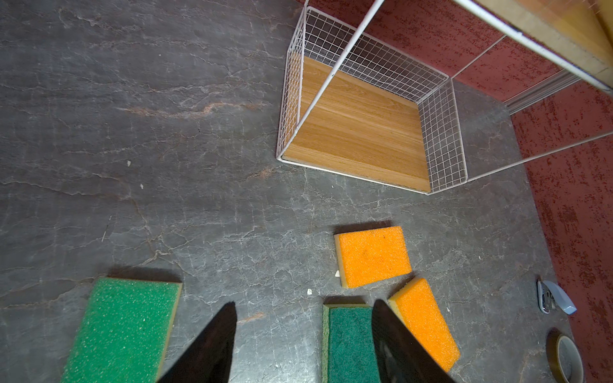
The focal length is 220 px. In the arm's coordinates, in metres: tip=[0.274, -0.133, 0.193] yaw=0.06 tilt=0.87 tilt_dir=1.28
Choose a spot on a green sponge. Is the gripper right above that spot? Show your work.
Green sponge: pixel (118, 351)
Spot straight below the gripper: (243, 286)
Error right in the image ≈ -0.106 m
Error up in the image ≈ -0.045 m
Image right, in the arm's axes = (cos(yaw), sin(yaw)) = (cos(0.06), sin(0.06)) = (0.998, 0.060)
Image up, in the arm's axes = (-sin(yaw), cos(yaw)) = (-0.060, 0.998)
Move = error right × image right + error up × image up = -0.106 × (0.998, 0.060) + (-0.045) × (-0.060, 0.998) = (-0.103, -0.051) m
Goal = tip + move = (0.274, -0.133) + (-0.103, -0.051) = (0.171, -0.184) m
Distance to move = √((-0.103)² + (-0.051)²) = 0.115 m
Lined up (within 0.02 m)? 0.115 ≥ 0.02, so no
